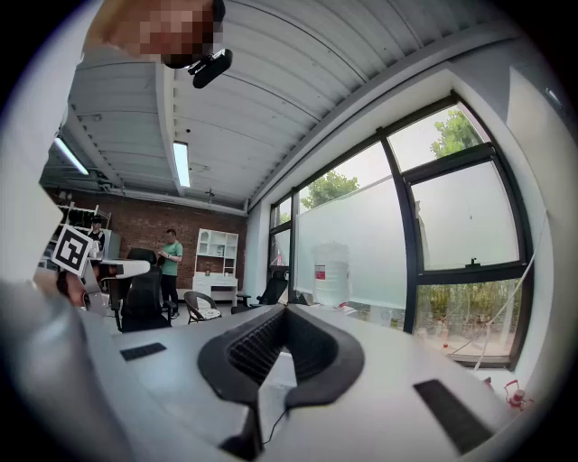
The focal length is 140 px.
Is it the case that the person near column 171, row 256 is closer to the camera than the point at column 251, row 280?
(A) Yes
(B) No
A
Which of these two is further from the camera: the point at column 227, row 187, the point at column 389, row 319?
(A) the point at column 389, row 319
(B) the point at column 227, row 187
B
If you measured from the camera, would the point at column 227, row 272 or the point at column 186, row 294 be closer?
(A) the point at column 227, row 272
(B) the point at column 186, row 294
B
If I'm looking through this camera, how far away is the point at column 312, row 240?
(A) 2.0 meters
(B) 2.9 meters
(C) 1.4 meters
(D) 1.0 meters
A
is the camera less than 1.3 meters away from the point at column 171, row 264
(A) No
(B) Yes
A
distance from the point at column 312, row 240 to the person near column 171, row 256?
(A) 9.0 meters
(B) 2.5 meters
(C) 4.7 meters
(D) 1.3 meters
B
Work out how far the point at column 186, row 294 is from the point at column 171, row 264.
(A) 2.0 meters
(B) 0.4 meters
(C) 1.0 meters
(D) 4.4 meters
C
